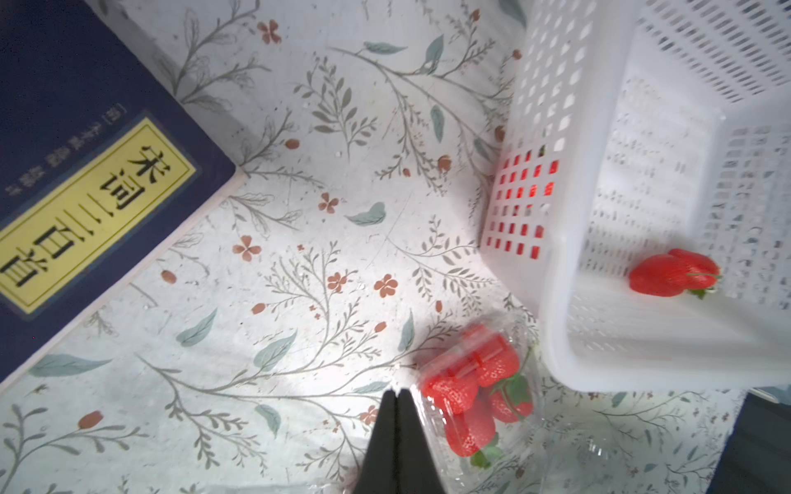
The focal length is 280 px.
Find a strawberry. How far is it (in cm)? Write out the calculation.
Position in the image: (471, 431)
Edges: (448, 443), (491, 416)
Apparent span = √((491 - 448)² + (443 - 416)²) = 51 px
Physical span ≈ 3.7 cm
Depth = focal length × physical span / apparent span = 280 × 3.7 / 51 = 20.3 cm
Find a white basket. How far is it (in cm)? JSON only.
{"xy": [649, 120], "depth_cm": 26.6}
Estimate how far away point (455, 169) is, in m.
0.206
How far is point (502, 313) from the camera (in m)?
0.244
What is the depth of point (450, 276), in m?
0.219
